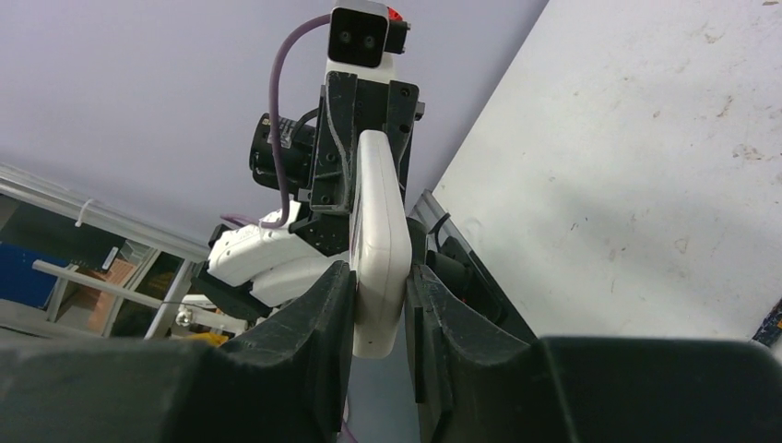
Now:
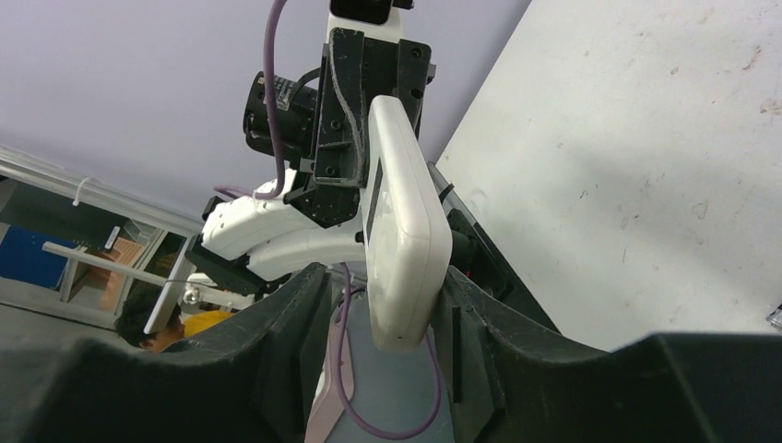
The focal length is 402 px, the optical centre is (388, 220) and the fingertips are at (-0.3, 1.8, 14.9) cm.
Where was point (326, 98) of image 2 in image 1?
[322, 133]
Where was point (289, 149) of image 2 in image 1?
[292, 183]
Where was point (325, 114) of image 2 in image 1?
[321, 148]
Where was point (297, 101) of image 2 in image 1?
[298, 138]
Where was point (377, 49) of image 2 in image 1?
[369, 89]
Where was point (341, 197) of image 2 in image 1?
[342, 227]
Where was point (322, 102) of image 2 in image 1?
[318, 138]
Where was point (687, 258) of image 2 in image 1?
[671, 290]
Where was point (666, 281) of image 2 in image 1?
[652, 312]
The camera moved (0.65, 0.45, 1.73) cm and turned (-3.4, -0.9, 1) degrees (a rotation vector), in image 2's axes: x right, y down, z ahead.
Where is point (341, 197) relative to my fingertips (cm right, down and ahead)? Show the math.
Match in image 1: (342, 227)
Lens distortion: small
Corrected for the turn = (342, 227) rotated by (3.4, 0.9, -1) degrees = (348, 204)
Shift in x = 348 - 341 = 7 px, too small to triangulate
Depth by eye ~ 39.6 cm
Right of the camera = (x - centre x) * depth / focal length = (341 - 388) * 39.6 / 402 = -4.6 cm
Down from the camera = (y - centre y) * depth / focal length = (197 - 220) * 39.6 / 402 = -2.3 cm
From the fingertips = (right, down, depth) - fingertips = (-4.6, -2.3, 39.6) - (-0.3, 1.8, 14.9) = (-4.3, -4.1, 24.7) cm
Between the fingers? no
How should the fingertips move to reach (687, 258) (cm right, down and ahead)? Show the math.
Match in image 1: (671, 290)
Lens distortion: small
Corrected for the turn = (671, 290) rotated by (3.4, 0.9, -1) degrees = (679, 261)
Shift in x = 679 - 687 = -8 px, too small to triangulate
Depth by eye ~ 28.4 cm
Right of the camera ~ 21.5 cm
Down from the camera ~ 2.7 cm
From the fingertips = (right, down, depth) - fingertips = (21.5, 2.7, 28.4) - (-0.3, 1.8, 14.9) = (21.8, 0.9, 13.5) cm
Between the fingers? no
